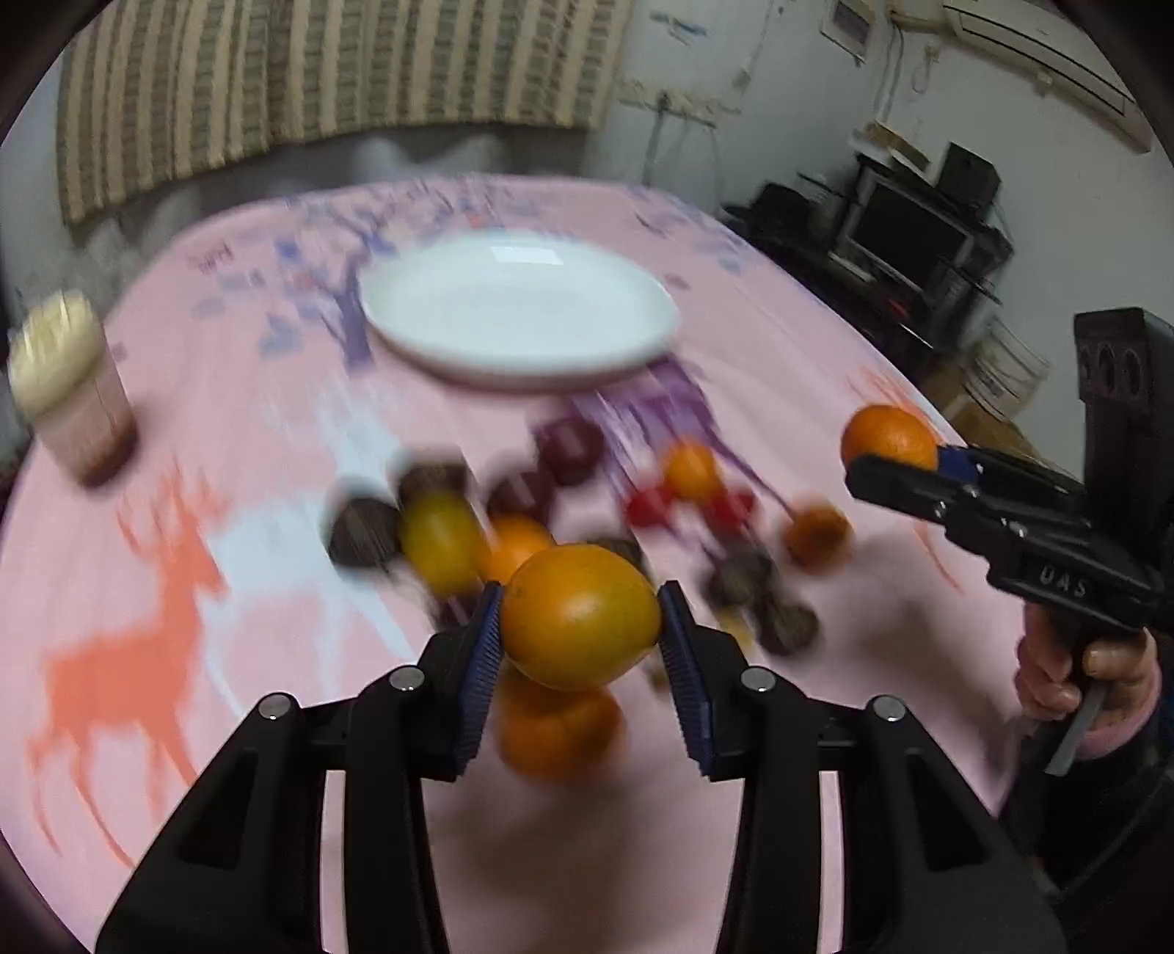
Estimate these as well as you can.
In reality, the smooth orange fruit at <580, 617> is 3.9 cm wide.
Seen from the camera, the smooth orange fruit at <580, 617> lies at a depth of 9.5 cm.
